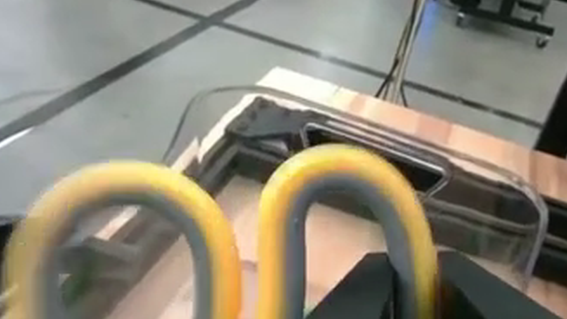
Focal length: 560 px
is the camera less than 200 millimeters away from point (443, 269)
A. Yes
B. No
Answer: A.
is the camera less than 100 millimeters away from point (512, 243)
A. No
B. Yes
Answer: A.
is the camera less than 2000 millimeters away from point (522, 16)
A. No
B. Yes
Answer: A.
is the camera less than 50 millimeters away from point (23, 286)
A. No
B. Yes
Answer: A.
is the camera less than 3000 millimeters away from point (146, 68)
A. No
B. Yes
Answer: B.
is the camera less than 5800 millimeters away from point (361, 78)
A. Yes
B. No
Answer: A.
